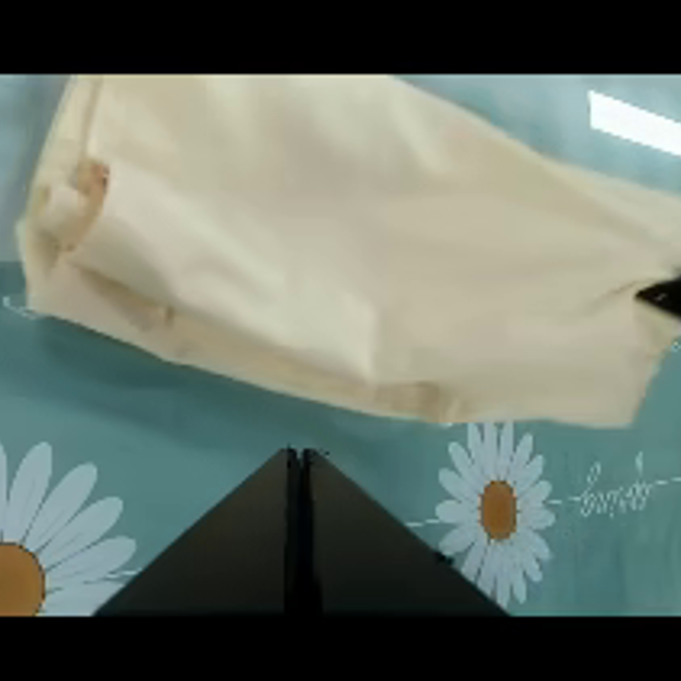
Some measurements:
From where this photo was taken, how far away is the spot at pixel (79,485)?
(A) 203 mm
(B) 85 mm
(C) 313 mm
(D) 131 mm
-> (C)
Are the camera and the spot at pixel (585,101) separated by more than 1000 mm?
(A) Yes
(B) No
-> (B)
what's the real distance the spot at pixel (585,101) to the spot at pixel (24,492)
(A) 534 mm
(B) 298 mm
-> (A)
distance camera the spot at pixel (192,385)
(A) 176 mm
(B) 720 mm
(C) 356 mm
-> (C)
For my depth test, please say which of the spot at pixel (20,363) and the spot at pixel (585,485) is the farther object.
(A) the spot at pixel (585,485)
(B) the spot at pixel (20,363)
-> (A)
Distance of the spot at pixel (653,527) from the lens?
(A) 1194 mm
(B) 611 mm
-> (B)
